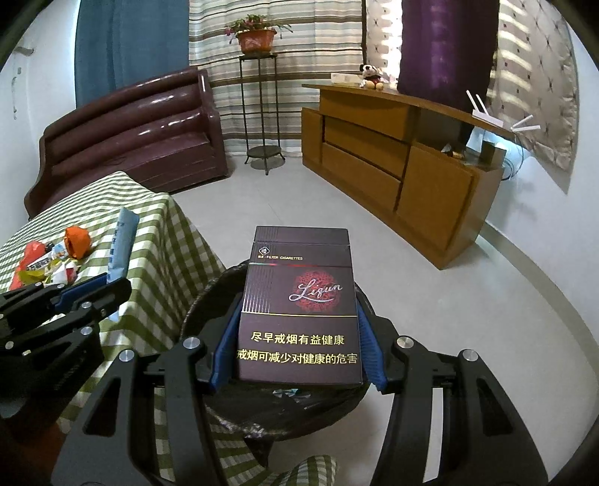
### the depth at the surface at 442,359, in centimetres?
6.6 cm

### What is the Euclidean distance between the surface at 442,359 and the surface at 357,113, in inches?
47.0 in

